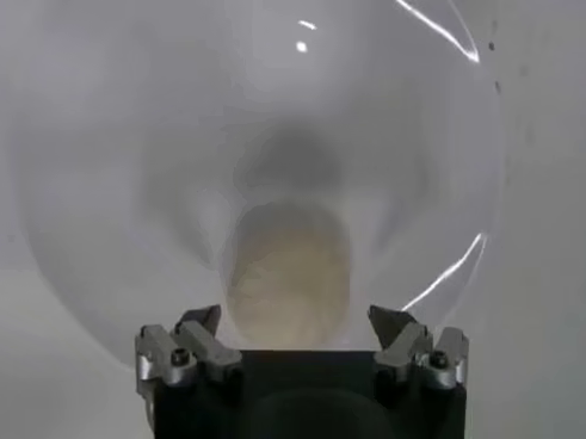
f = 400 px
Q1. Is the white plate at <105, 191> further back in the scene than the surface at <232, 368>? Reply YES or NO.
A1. YES

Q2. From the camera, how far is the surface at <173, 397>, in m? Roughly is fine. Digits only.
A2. 0.13

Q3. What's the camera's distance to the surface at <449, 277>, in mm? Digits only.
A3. 289

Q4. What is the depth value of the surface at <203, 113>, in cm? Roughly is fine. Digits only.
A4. 26

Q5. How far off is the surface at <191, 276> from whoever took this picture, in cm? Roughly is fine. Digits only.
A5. 26

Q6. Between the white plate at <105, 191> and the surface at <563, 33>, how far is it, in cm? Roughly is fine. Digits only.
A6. 36

